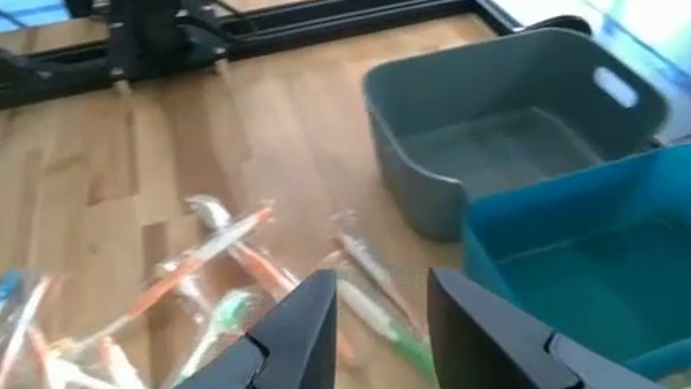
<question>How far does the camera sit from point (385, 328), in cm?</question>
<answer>34cm.</answer>
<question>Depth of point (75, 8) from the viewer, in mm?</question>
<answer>688mm.</answer>
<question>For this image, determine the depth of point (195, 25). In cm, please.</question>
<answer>55cm.</answer>
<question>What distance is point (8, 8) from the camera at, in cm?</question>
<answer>71cm.</answer>
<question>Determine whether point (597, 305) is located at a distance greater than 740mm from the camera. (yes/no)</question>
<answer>No.</answer>
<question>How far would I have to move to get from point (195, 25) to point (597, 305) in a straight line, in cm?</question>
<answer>46cm.</answer>
